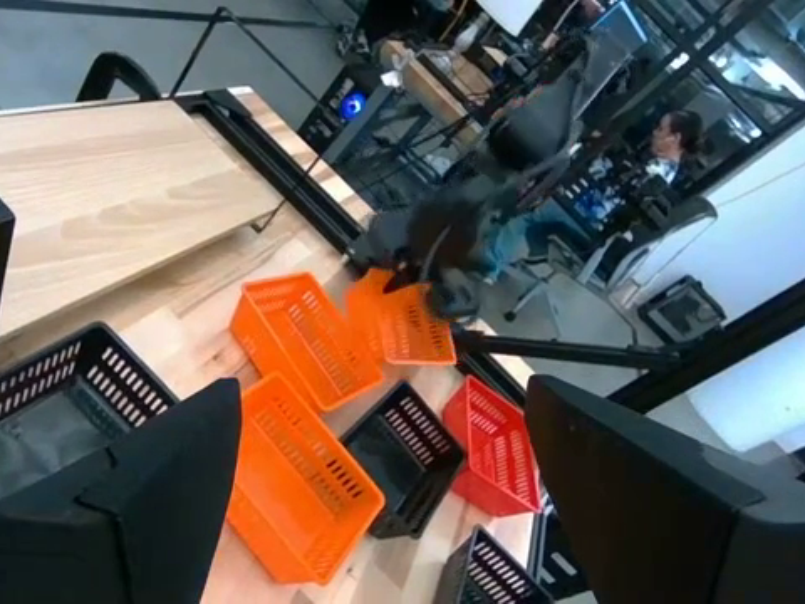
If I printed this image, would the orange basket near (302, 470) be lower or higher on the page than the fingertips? Lower
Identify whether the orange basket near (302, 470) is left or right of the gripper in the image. Left
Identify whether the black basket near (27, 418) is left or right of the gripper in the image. Left
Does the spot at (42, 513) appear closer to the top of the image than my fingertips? No
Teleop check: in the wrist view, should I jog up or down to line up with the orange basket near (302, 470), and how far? 265mm down
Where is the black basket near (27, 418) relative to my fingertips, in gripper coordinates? 234mm left, 154mm down, 243mm forward
